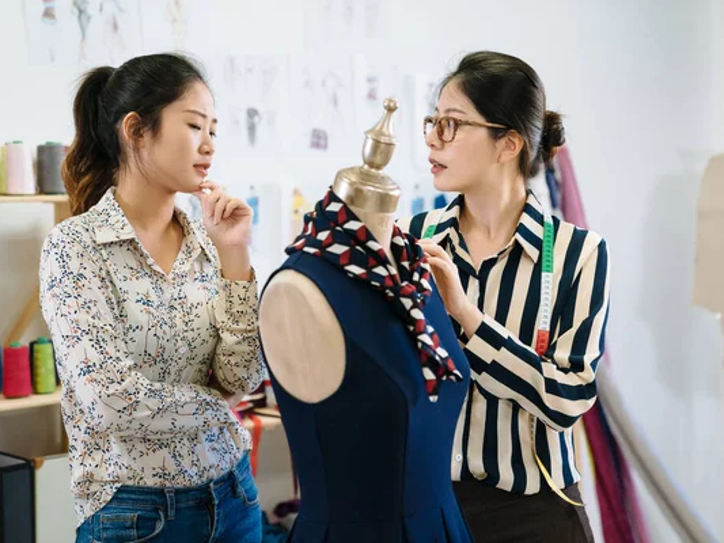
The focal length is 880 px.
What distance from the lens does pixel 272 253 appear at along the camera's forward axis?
10.9 feet

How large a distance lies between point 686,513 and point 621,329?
87 cm

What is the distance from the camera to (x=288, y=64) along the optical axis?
3300 mm

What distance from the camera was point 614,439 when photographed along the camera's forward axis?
379 cm

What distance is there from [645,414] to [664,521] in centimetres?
52

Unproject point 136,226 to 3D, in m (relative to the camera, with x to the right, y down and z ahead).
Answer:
(-0.41, -0.08, 1.61)

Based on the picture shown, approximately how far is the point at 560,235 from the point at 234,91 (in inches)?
71.8

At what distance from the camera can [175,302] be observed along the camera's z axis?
61.6 inches

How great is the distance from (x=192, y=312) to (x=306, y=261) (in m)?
0.51

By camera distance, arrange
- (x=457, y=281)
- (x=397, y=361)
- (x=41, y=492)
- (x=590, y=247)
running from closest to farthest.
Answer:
(x=397, y=361), (x=457, y=281), (x=590, y=247), (x=41, y=492)

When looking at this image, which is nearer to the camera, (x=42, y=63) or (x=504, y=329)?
(x=504, y=329)

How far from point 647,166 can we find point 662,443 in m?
1.34

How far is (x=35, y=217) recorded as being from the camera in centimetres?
287

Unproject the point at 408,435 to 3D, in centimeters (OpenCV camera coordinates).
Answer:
(6, 21, 113)

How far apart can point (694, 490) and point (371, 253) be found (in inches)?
145

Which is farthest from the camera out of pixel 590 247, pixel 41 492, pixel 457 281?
pixel 41 492

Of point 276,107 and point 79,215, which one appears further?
point 276,107

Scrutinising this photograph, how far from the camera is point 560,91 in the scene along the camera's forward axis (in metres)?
3.91

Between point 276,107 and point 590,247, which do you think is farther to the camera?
point 276,107

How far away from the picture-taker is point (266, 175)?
10.8ft

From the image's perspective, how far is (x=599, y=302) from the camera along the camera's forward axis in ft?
5.41

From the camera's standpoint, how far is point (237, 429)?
5.35ft

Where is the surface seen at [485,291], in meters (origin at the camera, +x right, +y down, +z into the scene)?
(0.24, 0.04, 1.69)
